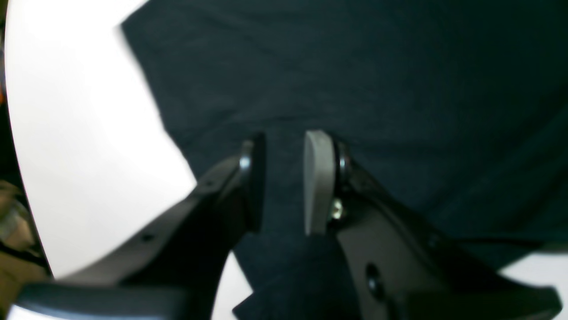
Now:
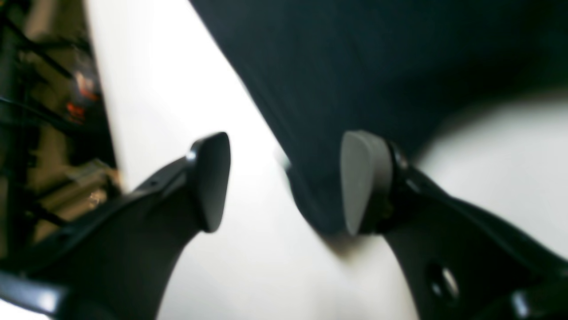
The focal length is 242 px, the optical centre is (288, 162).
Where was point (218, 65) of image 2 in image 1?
[157, 119]
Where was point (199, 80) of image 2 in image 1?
[131, 135]
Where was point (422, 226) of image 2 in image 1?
on the gripper
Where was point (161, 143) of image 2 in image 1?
[88, 208]
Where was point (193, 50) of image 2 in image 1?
[118, 88]
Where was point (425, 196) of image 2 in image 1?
on the gripper
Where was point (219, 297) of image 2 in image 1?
out of view
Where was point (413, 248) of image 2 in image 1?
on the gripper
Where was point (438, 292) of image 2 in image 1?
on the gripper
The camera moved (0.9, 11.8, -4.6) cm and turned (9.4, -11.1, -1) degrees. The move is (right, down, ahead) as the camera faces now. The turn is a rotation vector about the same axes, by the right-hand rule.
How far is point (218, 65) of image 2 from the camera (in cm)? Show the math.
Same point in image 1: (157, 119)
Lens distortion: small
With the camera's turn undone = (157, 119) rotated by (-9.4, 11.1, 1) degrees = (214, 159)
Parallax in y = 159 − 65 = 94 px
Pixels from centre = 159 − 162 = -3 px
Depth = (focal length × move down − pixels from centre × move ahead) ÷ parallax = (242 × 11.8 − (-3) × (-4.6)) ÷ 94 = (2855.6 − 13.8) ÷ 94 = 2841.8 ÷ 94 = 30.2 cm
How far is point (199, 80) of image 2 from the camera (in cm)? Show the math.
Same point in image 1: (131, 135)
Lens distortion: small
With the camera's turn undone = (131, 135) rotated by (-9.4, 11.1, 1) degrees = (192, 174)
Parallax in y = 174 − 80 = 94 px
Pixels from centre = 174 − 162 = 12 px
Depth = (focal length × move down − pixels from centre × move ahead) ÷ parallax = (242 × 11.8 − 12 × (-4.6)) ÷ 94 = (2855.6 − (-55.2)) ÷ 94 = 2910.8 ÷ 94 = 31.0 cm
